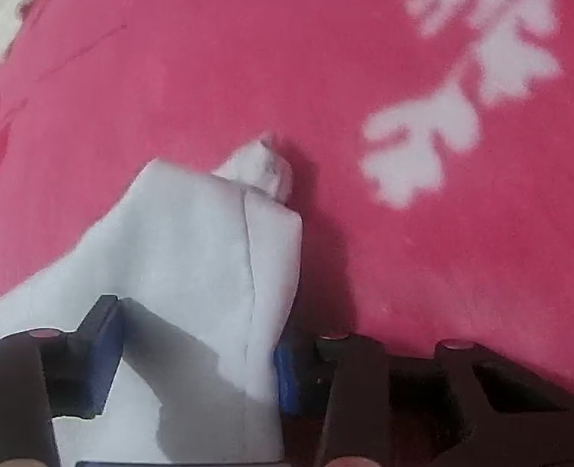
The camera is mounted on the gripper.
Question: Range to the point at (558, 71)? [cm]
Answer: 11.2 centimeters

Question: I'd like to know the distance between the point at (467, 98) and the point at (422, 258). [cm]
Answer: 3.9 centimeters

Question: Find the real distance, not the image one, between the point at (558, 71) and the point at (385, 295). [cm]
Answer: 6.3 centimeters

